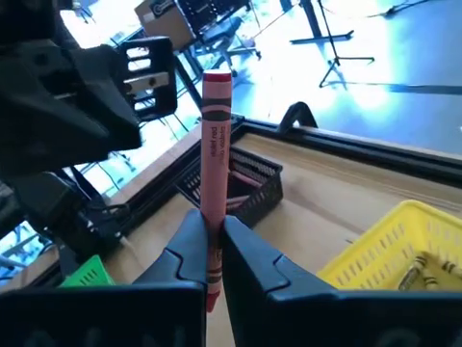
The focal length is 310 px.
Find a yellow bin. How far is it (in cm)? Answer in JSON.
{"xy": [417, 229], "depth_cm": 26.6}
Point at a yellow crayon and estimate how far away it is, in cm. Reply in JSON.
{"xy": [414, 271], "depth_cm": 26.3}
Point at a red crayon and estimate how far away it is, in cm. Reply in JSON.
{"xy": [218, 78], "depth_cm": 8.5}
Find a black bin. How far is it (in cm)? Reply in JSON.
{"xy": [247, 164], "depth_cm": 47.4}
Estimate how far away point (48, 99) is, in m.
0.143
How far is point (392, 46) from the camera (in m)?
2.219
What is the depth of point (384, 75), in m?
2.001
